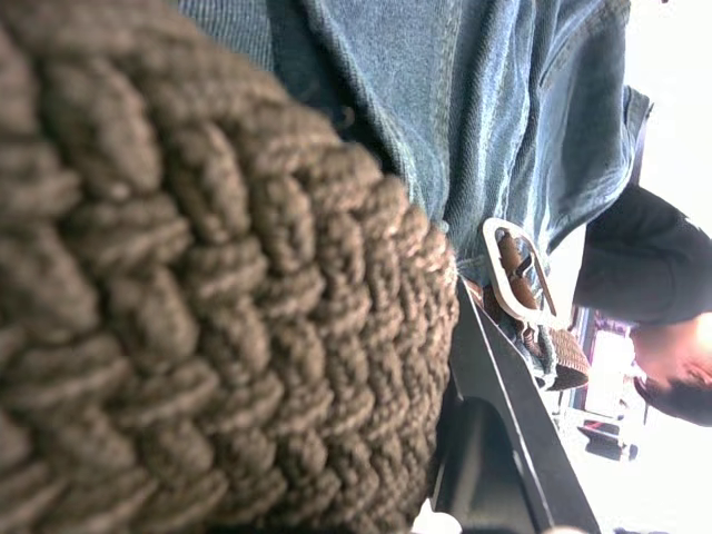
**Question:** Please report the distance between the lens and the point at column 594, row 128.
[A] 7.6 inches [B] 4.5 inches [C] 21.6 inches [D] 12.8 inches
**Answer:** [D]

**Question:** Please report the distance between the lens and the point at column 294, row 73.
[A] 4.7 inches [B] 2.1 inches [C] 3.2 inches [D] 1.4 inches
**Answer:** [C]

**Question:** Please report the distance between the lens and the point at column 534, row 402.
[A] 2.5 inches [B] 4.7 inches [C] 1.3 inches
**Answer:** [A]

